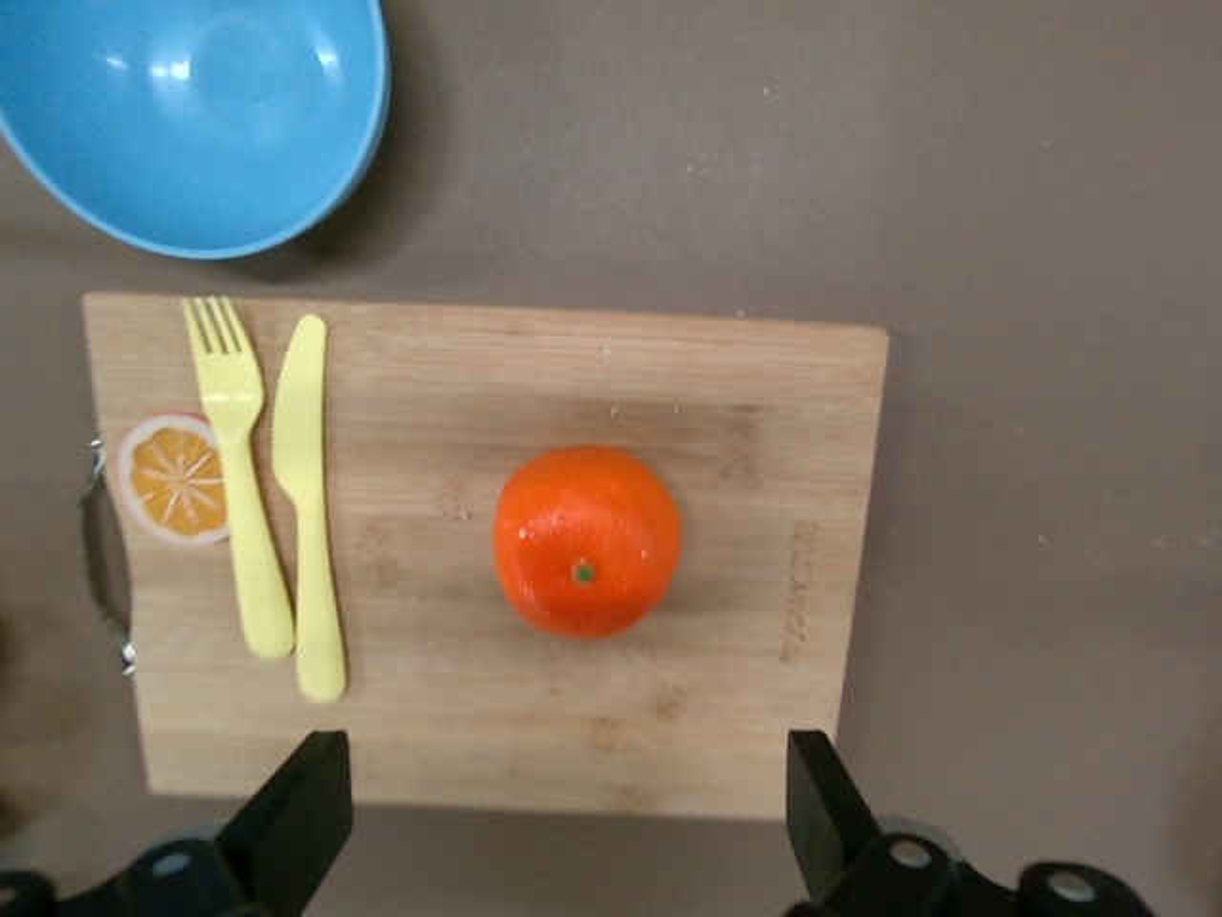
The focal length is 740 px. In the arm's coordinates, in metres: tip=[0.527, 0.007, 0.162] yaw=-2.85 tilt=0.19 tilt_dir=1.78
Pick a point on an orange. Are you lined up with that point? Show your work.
Orange: at (587, 533)
Going straight down, the gripper lands at: (593, 555)
Offset right in the image ≈ -0.002 m
Offset up in the image ≈ 0.008 m
Image right, in the arm's axes = (cos(yaw), sin(yaw)) = (cos(-2.85), sin(-2.85)) = (-0.958, -0.287)
Image up, in the arm's axes = (-sin(yaw), cos(yaw)) = (0.287, -0.958)
Move = offset right · image right + offset up · image up = -0.002 · (-0.958, -0.287) + 0.008 · (0.287, -0.958) = (0.004, -0.007) m
Goal = tip + move = (0.527, 0.007) + (0.004, -0.007) = (0.531, 0.000) m
Distance to move = √(0.004² + (-0.007)²) = 0.008 m
Lined up (within 0.02 m)? 0.008 < 0.02, so yes
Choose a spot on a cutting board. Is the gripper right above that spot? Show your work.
Cutting board: at (468, 707)
Going straight down, the gripper lands at: (593, 555)
Offset right in the image ≈ -0.063 m
Offset up in the image ≈ -0.098 m
Image right, in the arm's axes = (cos(yaw), sin(yaw)) = (cos(-2.85), sin(-2.85)) = (-0.958, -0.287)
Image up, in the arm's axes = (-sin(yaw), cos(yaw)) = (0.287, -0.958)
Move = offset right · image right + offset up · image up = -0.063 · (-0.958, -0.287) + (-0.098) · (0.287, -0.958) = (0.032, 0.112) m
Goal = tip + move = (0.527, 0.007) + (0.032, 0.112) = (0.559, 0.119) m
Distance to move = √(0.032² + 0.112²) = 0.116 m
Lined up (within 0.02 m)? 0.116 ≥ 0.02, so no
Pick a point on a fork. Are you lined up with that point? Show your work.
Fork: at (226, 363)
Going straight down, the gripper lands at: (593, 555)
Offset right in the image ≈ -0.151 m
Offset up in the image ≈ 0.065 m
Image right, in the arm's axes = (cos(yaw), sin(yaw)) = (cos(-2.85), sin(-2.85)) = (-0.958, -0.287)
Image up, in the arm's axes = (-sin(yaw), cos(yaw)) = (0.287, -0.958)
Move = offset right · image right + offset up · image up = -0.151 · (-0.958, -0.287) + 0.065 · (0.287, -0.958) = (0.163, -0.019) m
Goal = tip + move = (0.527, 0.007) + (0.163, -0.019) = (0.690, -0.012) m
Distance to move = √(0.163² + (-0.019)²) = 0.164 m
Lined up (within 0.02 m)? 0.164 ≥ 0.02, so no
